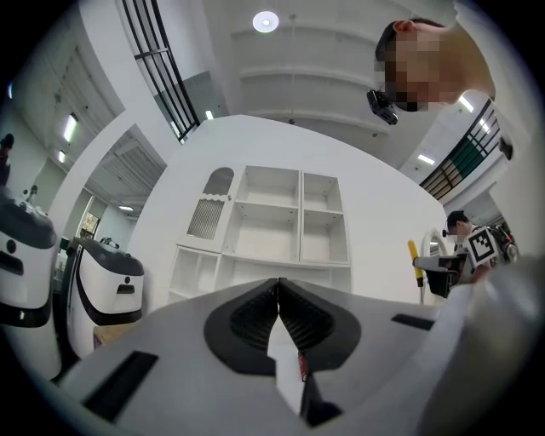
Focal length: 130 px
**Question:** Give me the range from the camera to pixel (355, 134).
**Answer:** Measured from the camera, pixel (355, 134) is 408.4 centimetres away.

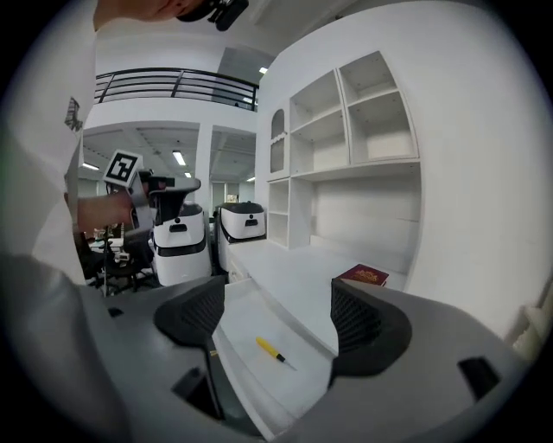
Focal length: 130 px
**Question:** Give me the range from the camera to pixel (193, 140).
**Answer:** Measured from the camera, pixel (193, 140) is 260.3 centimetres away.

